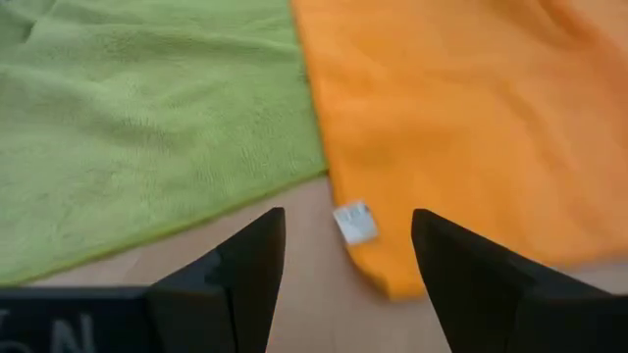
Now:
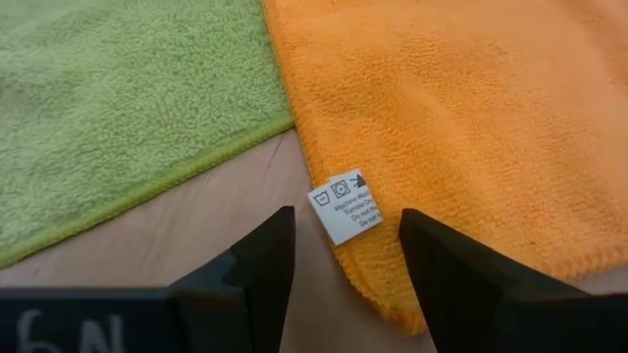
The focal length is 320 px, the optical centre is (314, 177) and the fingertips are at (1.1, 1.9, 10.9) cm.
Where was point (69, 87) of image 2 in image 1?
[189, 135]
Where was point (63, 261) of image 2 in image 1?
[180, 243]
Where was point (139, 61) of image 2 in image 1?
[232, 122]
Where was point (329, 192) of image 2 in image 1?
[346, 212]
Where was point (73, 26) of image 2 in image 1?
[191, 97]
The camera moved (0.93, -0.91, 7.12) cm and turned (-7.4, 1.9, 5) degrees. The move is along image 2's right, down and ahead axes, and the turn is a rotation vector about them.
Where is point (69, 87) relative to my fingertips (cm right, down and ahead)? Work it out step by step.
Match in image 1: (189, 135)
Lens distortion: small
With the camera's turn undone = (189, 135) rotated by (7.4, -1.9, -5) degrees = (168, 103)
Shift in x = 168 - 69 = 99 px
Pixels from centre = 168 - 314 = -146 px
Depth = (focal length × move right - pixels from centre × move ahead) / shift = (320 × 0.93 - (-146) × 7.12) / 99 = (297.6 - (-1039.52)) / 99 = 1337.12 / 99 = 13.5 cm
Right of the camera ≈ -10.5 cm
Down from the camera ≈ -3.8 cm
Offset = (right, down, depth) - fingertips = (-10.5, -3.8, 13.5) - (1.1, 1.9, 10.9) = (-11.6, -5.7, 2.6) cm
Would closing now pinch that exact spot? no
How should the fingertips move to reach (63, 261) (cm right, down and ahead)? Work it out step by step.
Match in image 1: (180, 243)
Lens distortion: small
With the camera's turn undone = (180, 243) rotated by (7.4, -1.9, -5) degrees = (175, 213)
Shift in x = 175 - 63 = 112 px
Pixels from centre = 175 - 314 = -139 px
Depth = (focal length × move right - pixels from centre × move ahead) / shift = (320 × 0.93 - (-139) × 7.12) / 112 = (297.6 - (-989.68)) / 112 = 1287.28 / 112 = 11.5 cm
Right of the camera = (x - centre x) × depth / focal length = (63 - 314) × 11.5 / 320 = -9.0 cm
Down from the camera = (y - centre y) × depth / focal length = (261 - 177) × 11.5 / 320 = 3.0 cm
Offset = (right, down, depth) - fingertips = (-9.0, 3.0, 11.5) - (1.1, 1.9, 10.9) = (-10.1, 1.1, 0.6) cm
Would closing now pinch that exact spot? no
